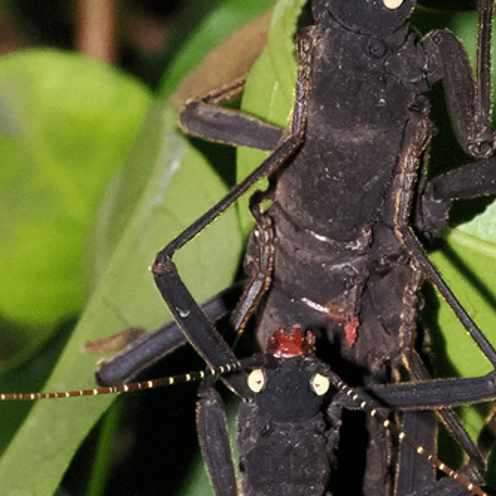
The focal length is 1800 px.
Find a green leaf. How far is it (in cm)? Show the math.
Pixel: (35, 176)
Edges: (5, 315), (63, 51)
Size in pixels = √((63 - 5)² + (315 - 51)²) = 270 px
Physical size ≈ 2.8 cm
Distance = focal length × physical size / size in pixels = 1800 × 2.8 / 270 = 18.7 cm
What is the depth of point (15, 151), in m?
0.183
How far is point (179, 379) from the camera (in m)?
0.174
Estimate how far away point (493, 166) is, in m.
0.157
